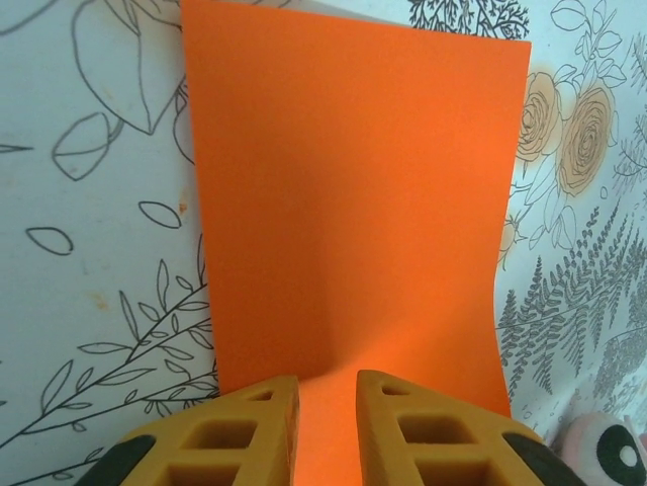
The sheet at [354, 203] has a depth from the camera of 3.4 in.
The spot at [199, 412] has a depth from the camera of 2.8 in.
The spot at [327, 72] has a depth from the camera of 2.9 in.
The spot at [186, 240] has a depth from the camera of 2.7 in.
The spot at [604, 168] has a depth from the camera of 6.4 in.
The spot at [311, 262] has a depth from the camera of 3.3 in.
